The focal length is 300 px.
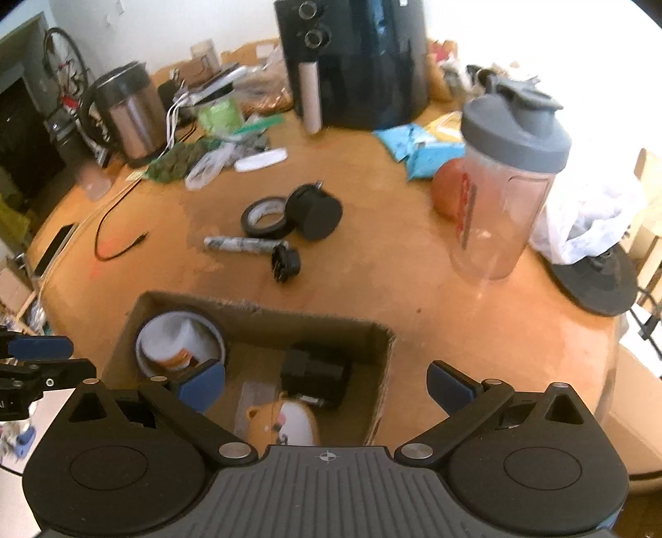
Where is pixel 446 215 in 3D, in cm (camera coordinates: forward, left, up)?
(35.0, -14.5, 8.8)

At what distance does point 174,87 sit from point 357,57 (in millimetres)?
552

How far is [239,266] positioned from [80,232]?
0.474 meters

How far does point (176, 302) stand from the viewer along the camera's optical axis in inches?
10.11

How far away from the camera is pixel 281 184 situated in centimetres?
45.2

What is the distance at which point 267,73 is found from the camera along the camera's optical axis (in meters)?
0.641

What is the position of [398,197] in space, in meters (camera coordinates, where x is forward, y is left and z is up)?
(0.394, -0.095, 0.120)

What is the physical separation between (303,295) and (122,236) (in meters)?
0.378

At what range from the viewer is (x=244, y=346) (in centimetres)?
29.0

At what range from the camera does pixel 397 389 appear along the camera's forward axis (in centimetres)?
25.2

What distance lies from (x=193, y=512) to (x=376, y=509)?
0.030 m

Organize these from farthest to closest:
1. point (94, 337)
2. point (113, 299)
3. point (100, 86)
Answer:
point (100, 86)
point (113, 299)
point (94, 337)

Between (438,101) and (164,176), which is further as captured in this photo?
(438,101)

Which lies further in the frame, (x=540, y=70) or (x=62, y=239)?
(x=62, y=239)

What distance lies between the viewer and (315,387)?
8.86 inches

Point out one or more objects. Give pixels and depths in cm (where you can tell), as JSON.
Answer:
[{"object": "black tape roll", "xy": [265, 217], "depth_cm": 41.0}, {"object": "black caster wheel", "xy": [316, 211], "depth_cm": 33.1}, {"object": "white bag", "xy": [588, 223]}, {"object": "white jar", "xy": [180, 345], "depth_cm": 23.5}, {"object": "round black plug", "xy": [286, 260], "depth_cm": 31.6}, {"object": "cardboard box", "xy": [314, 325], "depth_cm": 22.8}]

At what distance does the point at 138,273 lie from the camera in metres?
0.393

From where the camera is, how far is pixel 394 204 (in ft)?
1.273
